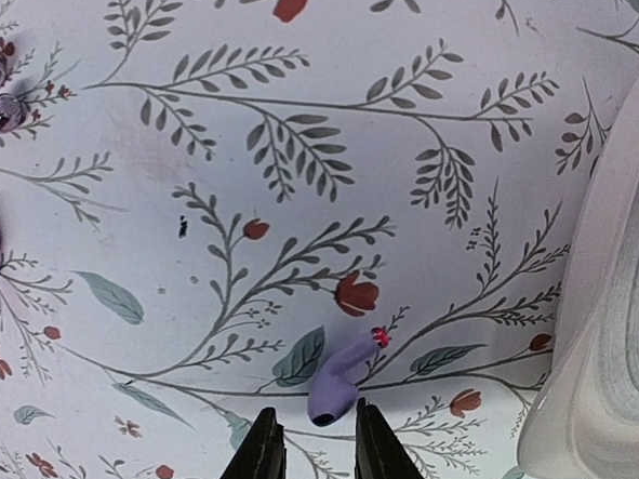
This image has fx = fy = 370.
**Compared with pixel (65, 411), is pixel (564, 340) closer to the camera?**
Yes

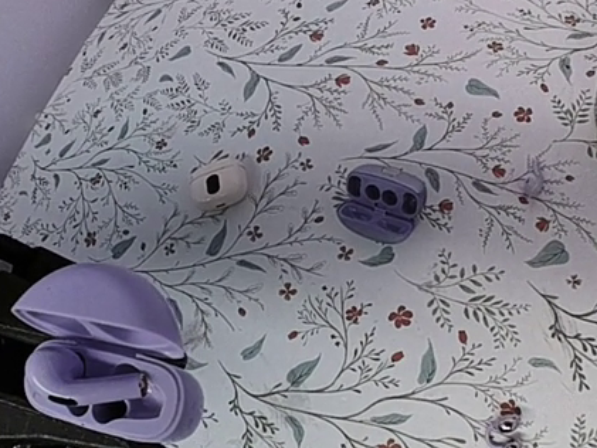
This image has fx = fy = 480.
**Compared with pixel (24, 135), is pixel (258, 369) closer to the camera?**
Yes

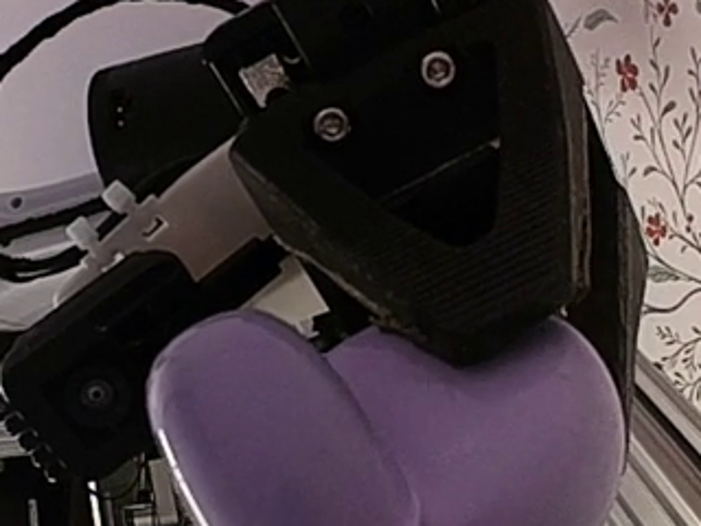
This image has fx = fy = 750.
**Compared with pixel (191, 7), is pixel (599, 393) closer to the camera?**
Yes

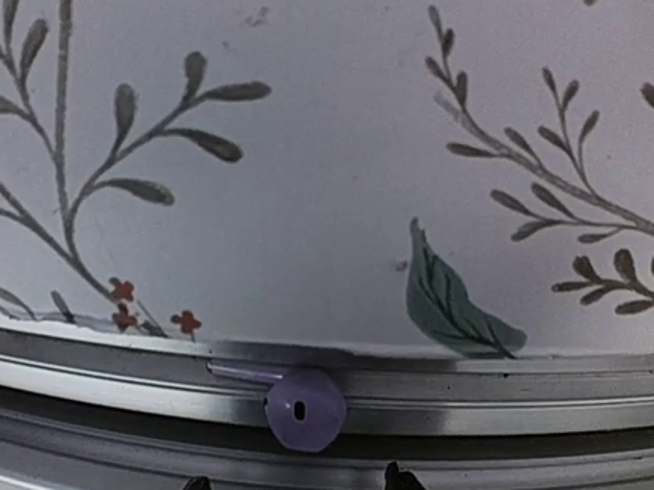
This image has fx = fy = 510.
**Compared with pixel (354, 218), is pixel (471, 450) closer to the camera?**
No

